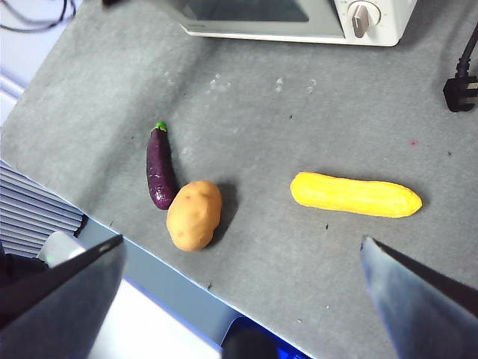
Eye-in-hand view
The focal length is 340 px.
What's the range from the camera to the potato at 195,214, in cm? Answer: 41.1 cm
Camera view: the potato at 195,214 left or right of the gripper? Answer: Left
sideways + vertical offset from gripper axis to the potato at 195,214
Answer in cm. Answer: Left 6.0 cm, down 11.7 cm
